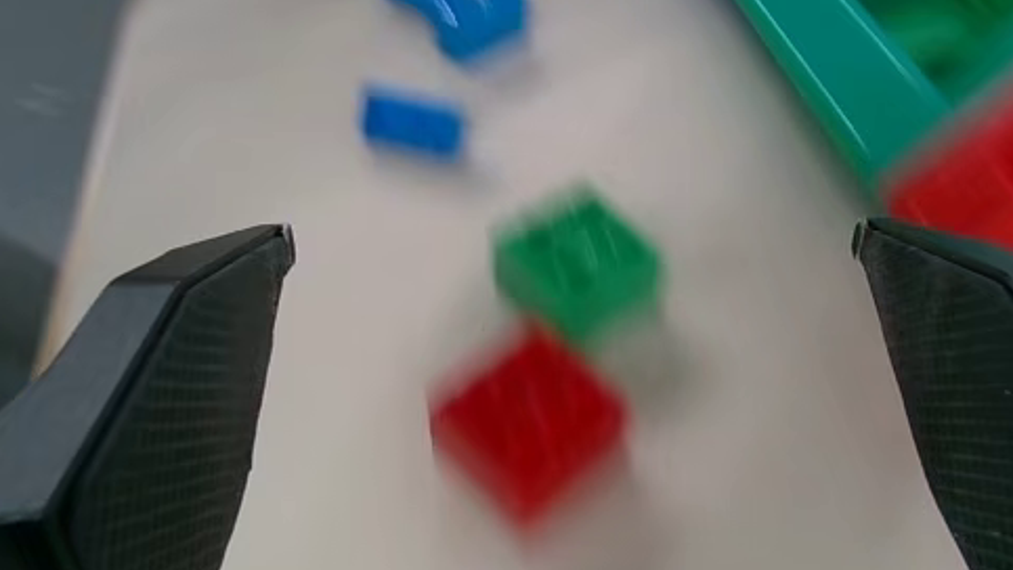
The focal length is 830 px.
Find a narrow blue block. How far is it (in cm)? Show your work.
Position in the image: (422, 124)
Opposite edges: (362, 113), (462, 135)
Size in the image = √((462 - 362)² + (135 - 113)²) = 102 px
True size ≈ 3.2 cm
Depth = focal length · true size / size in the image = 830 · 3.2 / 102 = 26.0 cm
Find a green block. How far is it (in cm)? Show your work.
Position in the image: (577, 269)
Opposite edges: (511, 301), (638, 233)
Size in the image = √((638 - 511)² + (301 - 233)²) = 144 px
True size ≈ 3.6 cm
Depth = focal length · true size / size in the image = 830 · 3.6 / 144 = 20.8 cm
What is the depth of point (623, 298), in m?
0.20
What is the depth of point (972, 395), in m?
0.08
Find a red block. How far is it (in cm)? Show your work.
Position in the image: (531, 426)
Opposite edges: (470, 474), (589, 370)
Size in the image = √((589 - 470)² + (474 - 370)²) = 158 px
True size ≈ 3.2 cm
Depth = focal length · true size / size in the image = 830 · 3.2 / 158 = 16.8 cm
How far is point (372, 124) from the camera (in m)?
0.25
